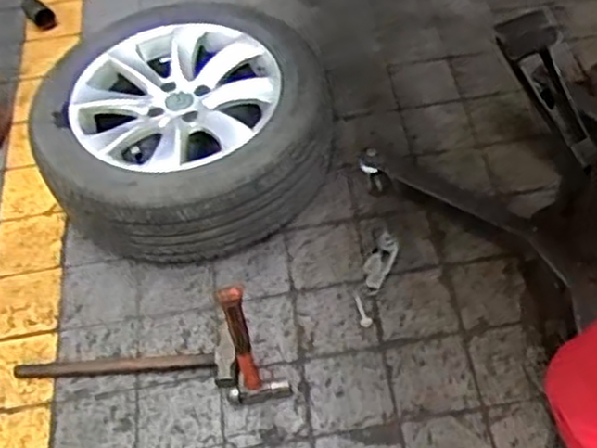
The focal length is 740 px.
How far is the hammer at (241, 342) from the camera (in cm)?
120.4
